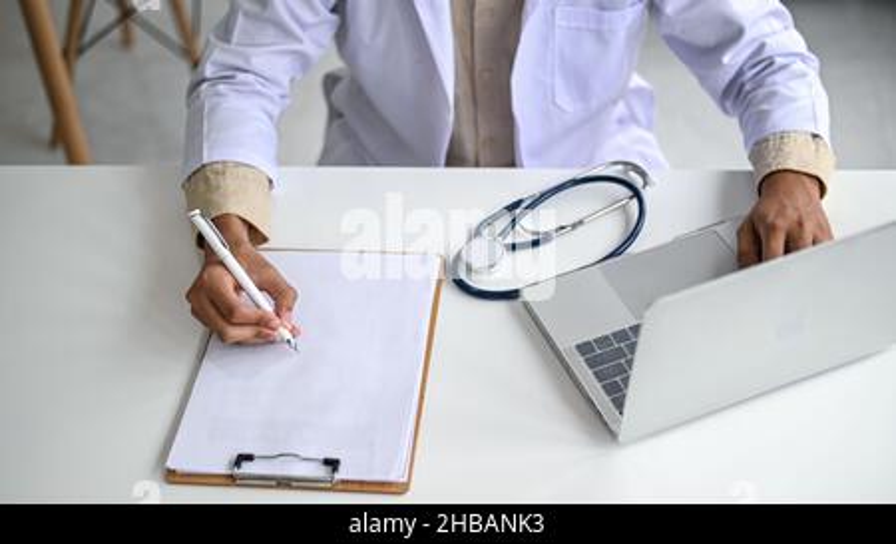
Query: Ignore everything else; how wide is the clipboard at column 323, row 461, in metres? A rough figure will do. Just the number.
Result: 0.2
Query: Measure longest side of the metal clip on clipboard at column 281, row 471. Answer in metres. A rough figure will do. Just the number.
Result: 0.1
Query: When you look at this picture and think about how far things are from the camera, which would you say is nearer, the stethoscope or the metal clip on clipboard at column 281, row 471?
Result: metal clip on clipboard
